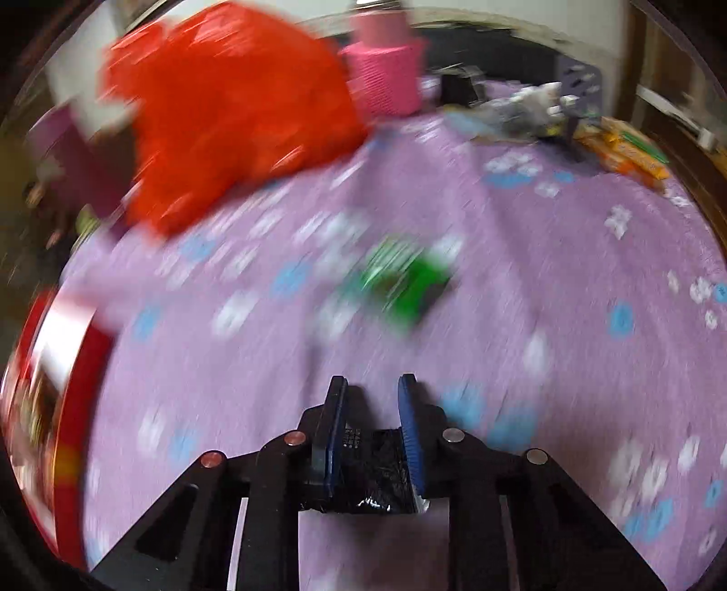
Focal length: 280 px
Q: How far are the green packet at (400, 282) and the black snack packet at (368, 468) from each other? Measure in millimeters.
A: 94
Q: Depth to the black snack packet at (368, 468), please. Measure in millimeters.
A: 91
Q: How far is point (370, 325) away from point (217, 354)? Measure in millimeters.
A: 90
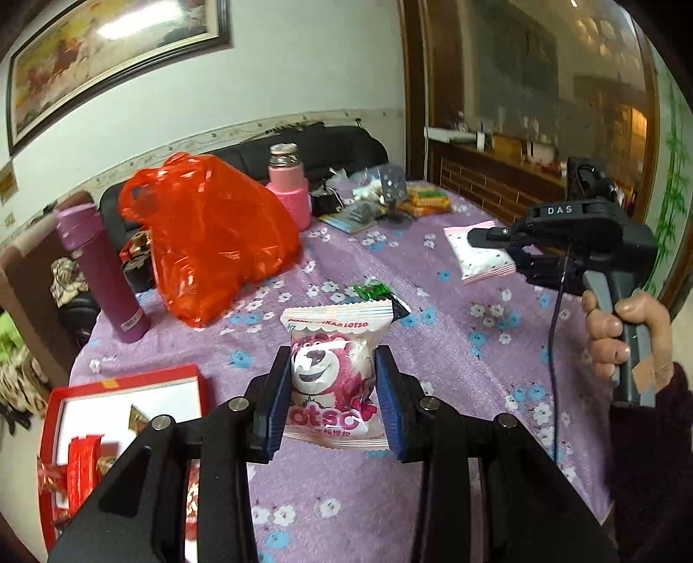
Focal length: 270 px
Q: How far are the red bag at (208, 242) and the red box at (131, 381) from each other? Measure in millimeters.
A: 210
Q: Depth to the red box at (131, 381), please. Measure in millimeters.
A: 237
Q: How far is point (497, 259) away from the bear snack packet at (334, 373)? Measure in millimeters.
A: 196
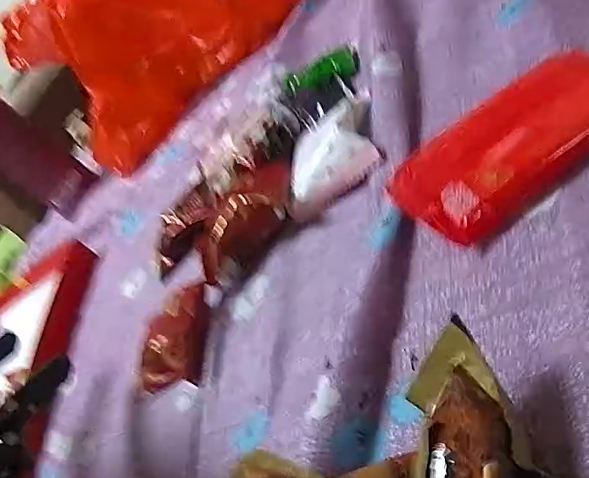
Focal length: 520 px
Q: How far are point (115, 230) and point (347, 222) from each other? Measure in millimeters.
A: 280
Q: Depth to point (380, 36), please. Measure in millimeters.
A: 305
Q: How far is the flat red packet at (519, 142) away from point (380, 36)? Measure in millimeters.
A: 154
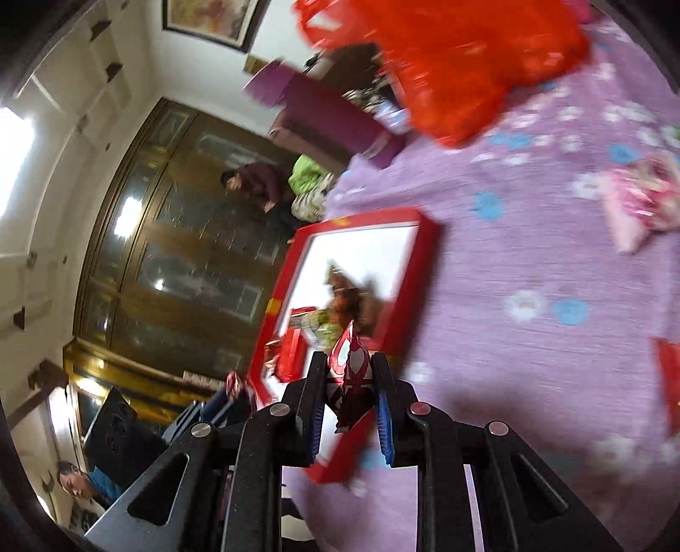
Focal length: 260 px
Q: How far are point (448, 271) and the tray at (419, 229) from each other? Measure in millimeters.
A: 40
Q: Depth to the tray at (419, 229), please. Measure in millimeters.
A: 197
Q: How far is point (136, 384) away from point (402, 145)? Measure in millimeters.
A: 3391
